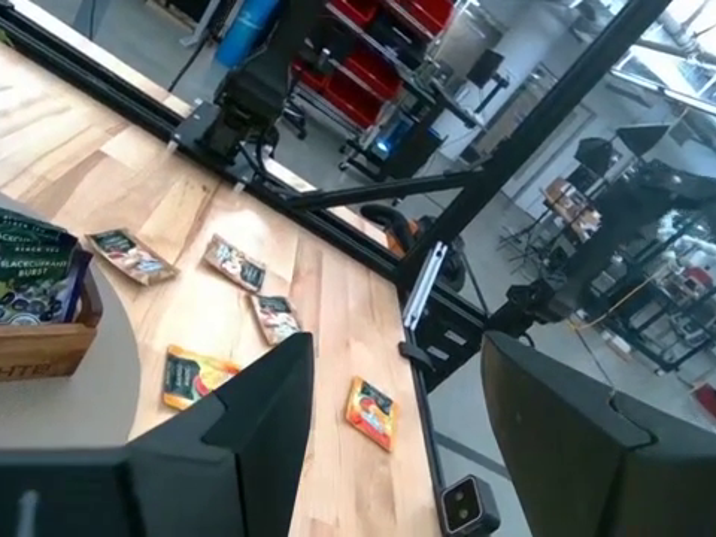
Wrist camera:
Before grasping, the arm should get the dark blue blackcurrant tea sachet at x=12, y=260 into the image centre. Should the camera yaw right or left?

left

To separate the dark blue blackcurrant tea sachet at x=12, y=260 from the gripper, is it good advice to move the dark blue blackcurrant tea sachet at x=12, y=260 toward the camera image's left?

yes

